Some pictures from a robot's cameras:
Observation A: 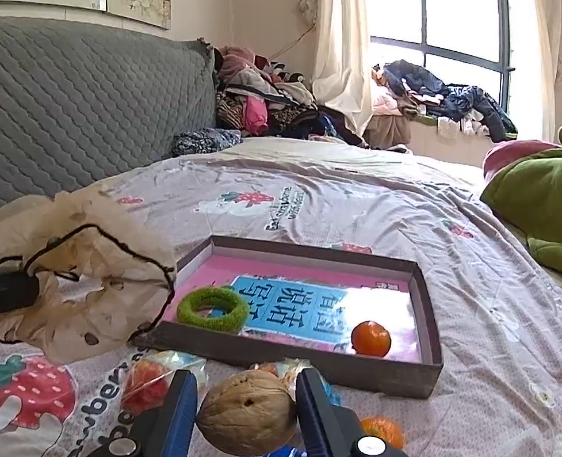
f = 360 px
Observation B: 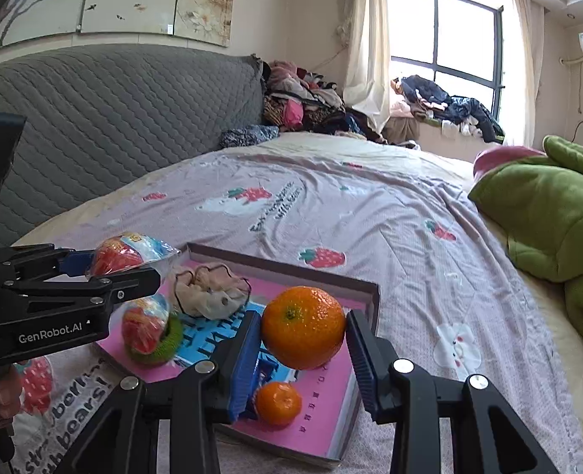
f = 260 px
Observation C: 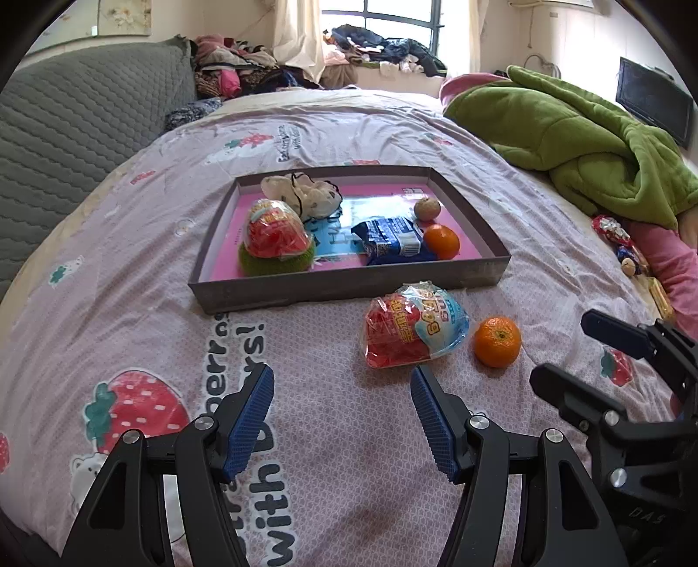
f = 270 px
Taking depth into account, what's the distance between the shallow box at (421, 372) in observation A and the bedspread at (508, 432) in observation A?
4.0 in
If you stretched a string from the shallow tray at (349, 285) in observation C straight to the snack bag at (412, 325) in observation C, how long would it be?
3.2 in
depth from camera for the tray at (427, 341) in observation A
12.9 in
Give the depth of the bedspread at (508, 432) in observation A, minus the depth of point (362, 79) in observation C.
-72.3 in
